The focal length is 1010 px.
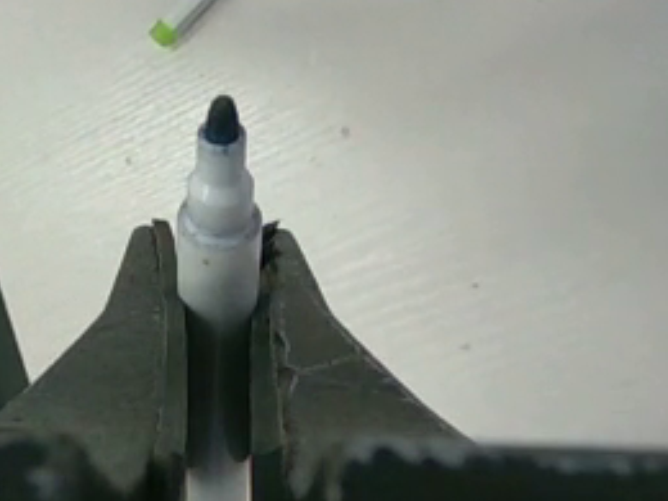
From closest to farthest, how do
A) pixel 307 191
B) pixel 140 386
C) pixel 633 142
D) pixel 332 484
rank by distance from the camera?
1. pixel 332 484
2. pixel 140 386
3. pixel 633 142
4. pixel 307 191

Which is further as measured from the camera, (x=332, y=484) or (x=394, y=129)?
(x=394, y=129)

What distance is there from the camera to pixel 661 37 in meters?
0.34

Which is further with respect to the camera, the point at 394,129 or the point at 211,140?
the point at 394,129

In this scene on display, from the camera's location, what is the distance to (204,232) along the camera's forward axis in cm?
10.0

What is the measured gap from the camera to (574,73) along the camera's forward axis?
343 mm

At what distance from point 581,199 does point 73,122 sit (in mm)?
192

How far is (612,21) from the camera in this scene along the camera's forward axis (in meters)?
0.34

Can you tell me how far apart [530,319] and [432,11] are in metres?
0.11

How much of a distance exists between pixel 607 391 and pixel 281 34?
166 millimetres

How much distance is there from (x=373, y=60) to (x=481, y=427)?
0.431ft

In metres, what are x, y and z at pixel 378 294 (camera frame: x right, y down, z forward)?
(0.015, 0.014, 0.357)

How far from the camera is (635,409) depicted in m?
0.34

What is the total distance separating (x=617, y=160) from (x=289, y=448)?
287 millimetres

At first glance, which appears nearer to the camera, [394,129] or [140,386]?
[140,386]

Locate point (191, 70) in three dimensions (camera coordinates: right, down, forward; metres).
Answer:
(-0.054, -0.068, 0.374)

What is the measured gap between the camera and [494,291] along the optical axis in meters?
0.35

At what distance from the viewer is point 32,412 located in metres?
0.08

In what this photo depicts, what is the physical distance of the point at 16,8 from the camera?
391 mm

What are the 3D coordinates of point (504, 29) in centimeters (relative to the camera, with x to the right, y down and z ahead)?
(5.9, -7.7, 34.9)

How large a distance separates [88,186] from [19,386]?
8.3cm

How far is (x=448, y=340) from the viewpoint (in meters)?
0.35

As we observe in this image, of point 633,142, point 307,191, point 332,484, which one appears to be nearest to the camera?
point 332,484
